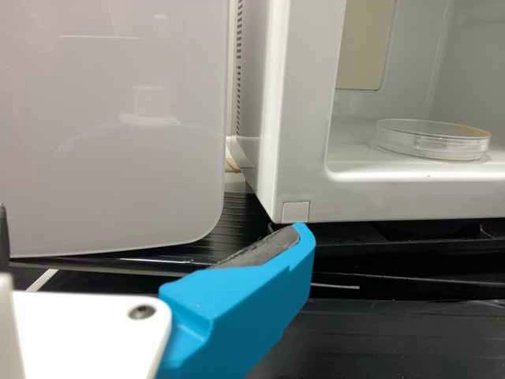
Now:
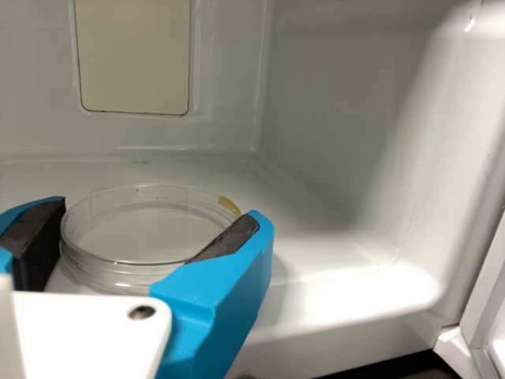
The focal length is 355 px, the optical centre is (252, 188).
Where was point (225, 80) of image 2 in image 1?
[411, 67]
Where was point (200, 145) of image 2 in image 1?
[387, 116]
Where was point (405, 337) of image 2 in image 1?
out of view
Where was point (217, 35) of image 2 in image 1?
[410, 34]
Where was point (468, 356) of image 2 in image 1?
out of view
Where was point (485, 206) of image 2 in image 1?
out of view
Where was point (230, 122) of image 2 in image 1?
[411, 99]
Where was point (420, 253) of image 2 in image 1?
out of view
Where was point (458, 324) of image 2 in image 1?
out of view
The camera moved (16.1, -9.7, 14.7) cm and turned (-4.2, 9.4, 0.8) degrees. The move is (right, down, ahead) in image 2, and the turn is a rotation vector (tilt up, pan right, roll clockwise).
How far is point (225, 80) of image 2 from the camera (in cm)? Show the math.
Same point in image 1: (411, 67)
Lens distortion: small
Without the rotation = (411, 67) rotated by (4.2, -9.4, -0.8) degrees = (347, 43)
Parallax in x = 347 - 225 = 122 px
Pixels from centre = 347 - 252 = 95 px
Depth = (focal length × move right - pixels from centre × move ahead) / parallax = (355 × 16.1 - 95 × 14.7) / 122 = (5715.5 - 1396.5) / 122 = 4319 / 122 = 35.4 cm
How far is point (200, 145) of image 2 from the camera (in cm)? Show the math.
Same point in image 1: (387, 116)
Lens distortion: small
Without the rotation = (387, 116) rotated by (4.2, -9.4, -0.8) degrees = (324, 91)
Parallax in x = 324 - 200 = 124 px
Pixels from centre = 324 - 252 = 72 px
Depth = (focal length × move right - pixels from centre × move ahead) / parallax = (355 × 16.1 - 72 × 14.7) / 124 = (5715.5 - 1058.4) / 124 = 4657.1 / 124 = 37.6 cm
